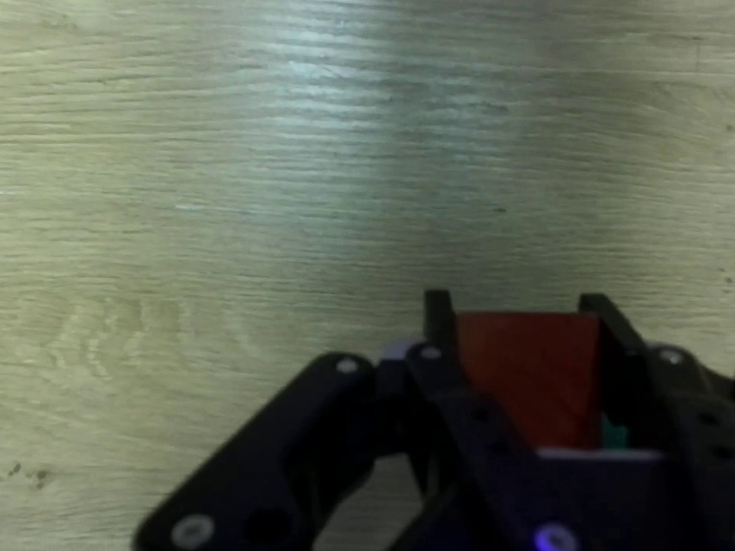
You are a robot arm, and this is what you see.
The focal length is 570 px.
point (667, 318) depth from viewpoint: 23.5 cm
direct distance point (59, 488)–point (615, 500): 22.4 cm
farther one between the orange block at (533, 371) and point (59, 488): point (59, 488)
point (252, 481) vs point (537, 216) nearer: point (252, 481)
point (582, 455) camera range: 9.5 cm
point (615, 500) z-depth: 8.4 cm
